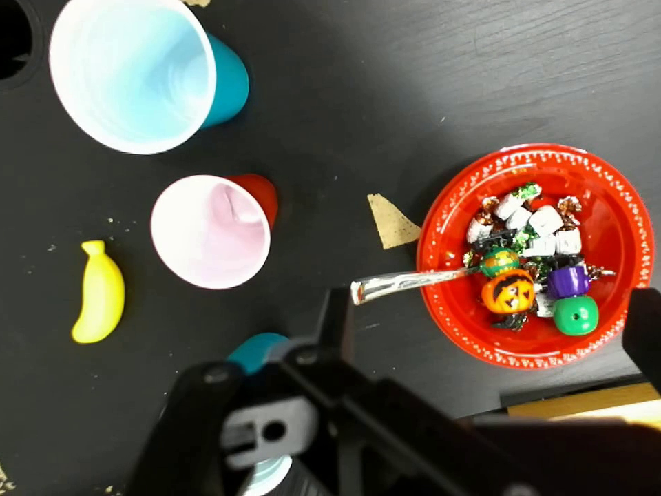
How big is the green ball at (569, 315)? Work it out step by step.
Actual size ~ 3.2 cm
Opposite edges: (553, 317), (597, 314)
Size in pixels = sqrt((597 - 553)**2 + (317 - 314)**2) = 44 px
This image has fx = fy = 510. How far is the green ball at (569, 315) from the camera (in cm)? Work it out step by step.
Distance from the camera = focal length * actual size / size in pixels = 510 * 3.2 / 44 = 37.1 cm
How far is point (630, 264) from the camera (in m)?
0.386
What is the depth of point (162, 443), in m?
0.088
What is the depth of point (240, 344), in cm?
46.0
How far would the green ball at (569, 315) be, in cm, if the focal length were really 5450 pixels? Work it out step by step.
Distance from the camera = focal length * actual size / size in pixels = 5450 * 3.2 / 44 = 396.4 cm
